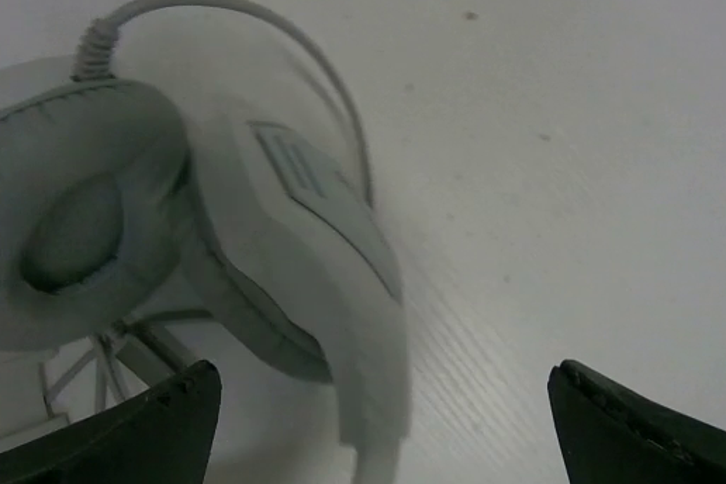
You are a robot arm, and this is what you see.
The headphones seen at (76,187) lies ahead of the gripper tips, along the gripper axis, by 5.8cm.
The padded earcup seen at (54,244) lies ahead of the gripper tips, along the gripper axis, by 5.8cm.
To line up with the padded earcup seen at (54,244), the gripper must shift left.
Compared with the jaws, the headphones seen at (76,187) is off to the left.
